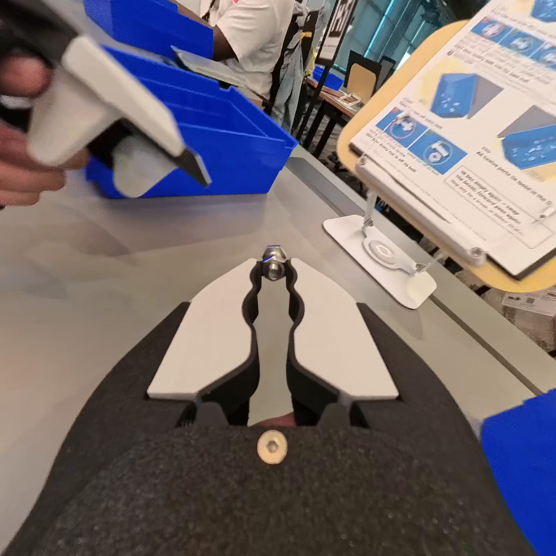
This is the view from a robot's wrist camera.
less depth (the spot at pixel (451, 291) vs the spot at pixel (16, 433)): spot at pixel (16, 433)
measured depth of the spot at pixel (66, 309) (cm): 19.5
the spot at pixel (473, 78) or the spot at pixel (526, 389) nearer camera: spot at pixel (473, 78)
